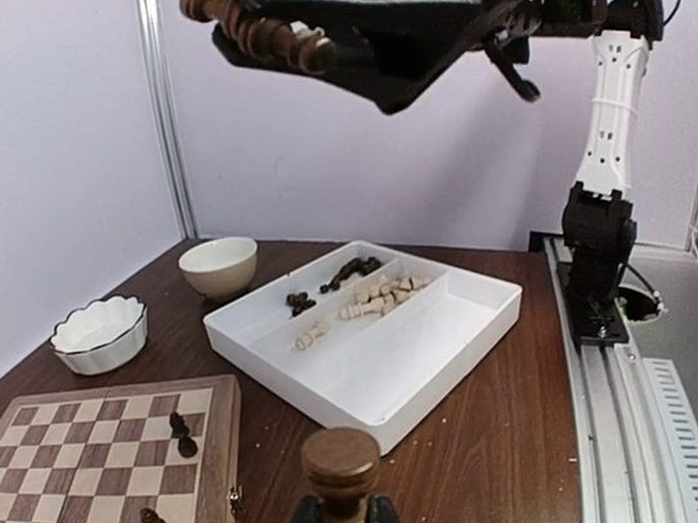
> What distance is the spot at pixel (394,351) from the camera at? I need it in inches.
It's about 17.8 in away.
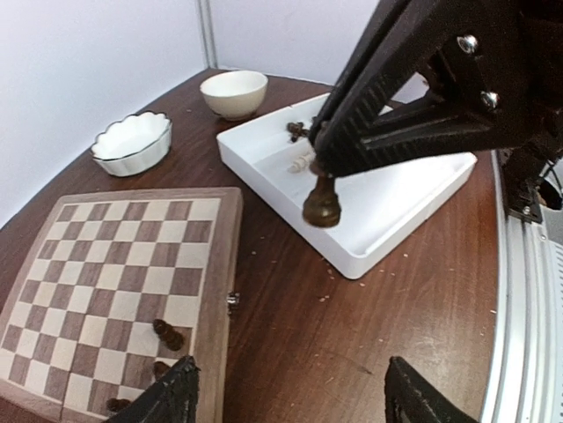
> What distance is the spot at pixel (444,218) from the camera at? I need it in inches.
It's about 13.6 in away.
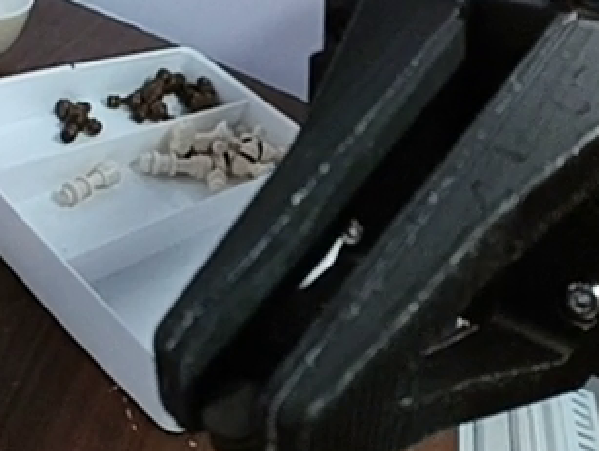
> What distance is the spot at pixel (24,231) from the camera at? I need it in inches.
It's about 13.1 in away.
